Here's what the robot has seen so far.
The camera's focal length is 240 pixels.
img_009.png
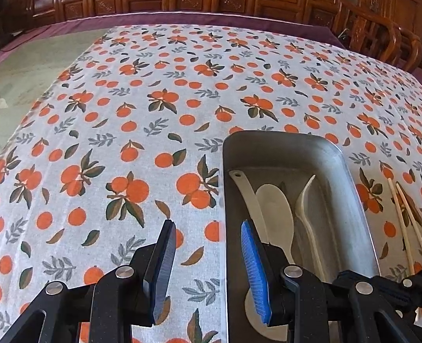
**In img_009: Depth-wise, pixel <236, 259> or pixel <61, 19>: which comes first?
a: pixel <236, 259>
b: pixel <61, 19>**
a

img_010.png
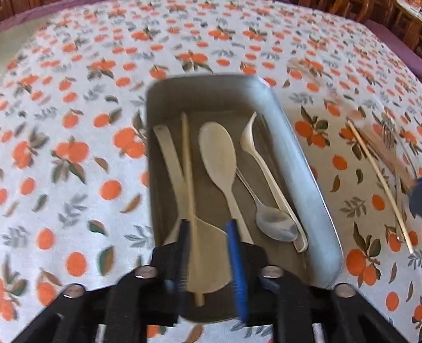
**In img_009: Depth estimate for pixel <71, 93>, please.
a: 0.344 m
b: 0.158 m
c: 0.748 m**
a

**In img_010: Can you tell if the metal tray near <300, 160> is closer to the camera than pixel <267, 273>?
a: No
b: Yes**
a

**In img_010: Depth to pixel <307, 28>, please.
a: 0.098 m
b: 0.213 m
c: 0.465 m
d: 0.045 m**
c

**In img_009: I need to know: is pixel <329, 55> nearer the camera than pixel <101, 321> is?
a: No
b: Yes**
a

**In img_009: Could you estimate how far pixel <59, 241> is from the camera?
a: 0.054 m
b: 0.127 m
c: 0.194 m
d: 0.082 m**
c

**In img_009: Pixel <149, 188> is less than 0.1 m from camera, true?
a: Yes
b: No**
b

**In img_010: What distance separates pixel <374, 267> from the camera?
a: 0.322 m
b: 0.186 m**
b

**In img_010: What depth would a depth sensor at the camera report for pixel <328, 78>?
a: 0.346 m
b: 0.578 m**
a

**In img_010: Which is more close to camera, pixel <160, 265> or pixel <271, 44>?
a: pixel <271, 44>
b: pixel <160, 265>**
b

